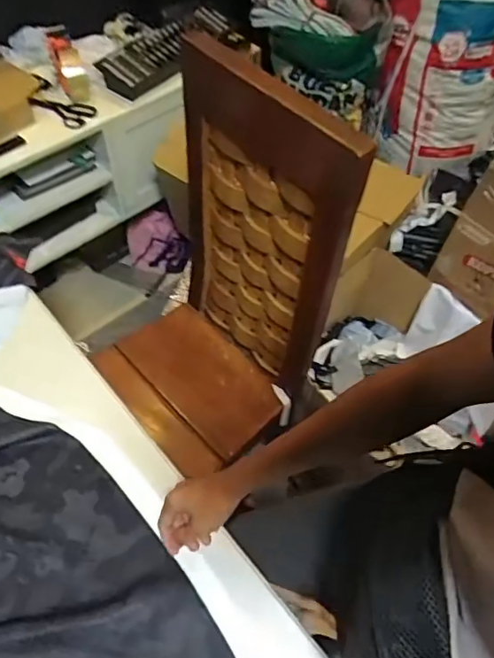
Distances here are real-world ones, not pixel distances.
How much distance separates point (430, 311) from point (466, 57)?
59.7 centimetres

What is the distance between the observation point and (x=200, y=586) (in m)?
0.66

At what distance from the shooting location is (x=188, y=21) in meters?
1.50

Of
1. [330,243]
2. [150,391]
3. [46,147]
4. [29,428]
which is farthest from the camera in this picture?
[46,147]

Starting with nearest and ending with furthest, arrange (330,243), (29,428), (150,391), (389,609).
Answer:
(389,609) < (29,428) < (330,243) < (150,391)

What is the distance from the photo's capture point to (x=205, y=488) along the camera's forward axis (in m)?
0.59

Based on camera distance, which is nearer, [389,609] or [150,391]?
[389,609]

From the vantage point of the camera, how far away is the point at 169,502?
0.60 metres

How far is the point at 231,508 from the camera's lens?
1.909 feet

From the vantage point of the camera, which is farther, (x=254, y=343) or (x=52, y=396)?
(x=254, y=343)

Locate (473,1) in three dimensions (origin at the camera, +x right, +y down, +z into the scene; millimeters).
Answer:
(498, -720, 1126)

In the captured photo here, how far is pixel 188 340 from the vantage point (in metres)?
1.19

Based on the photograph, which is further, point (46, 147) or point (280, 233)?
point (46, 147)

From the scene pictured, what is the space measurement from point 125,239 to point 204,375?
0.95 metres

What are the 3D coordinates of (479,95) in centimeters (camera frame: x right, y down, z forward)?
(59.1, -59.3, 129.4)

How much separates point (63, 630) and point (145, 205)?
130.9 centimetres

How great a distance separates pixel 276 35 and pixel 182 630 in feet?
4.13

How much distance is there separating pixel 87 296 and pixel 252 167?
3.626 feet

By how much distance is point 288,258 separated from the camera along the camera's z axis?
0.90 metres

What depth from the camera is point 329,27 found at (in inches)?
47.79

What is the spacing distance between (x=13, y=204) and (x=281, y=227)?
2.921 feet

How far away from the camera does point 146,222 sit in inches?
70.27

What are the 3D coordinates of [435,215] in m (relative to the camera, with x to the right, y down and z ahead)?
(0.521, -0.313, 1.407)
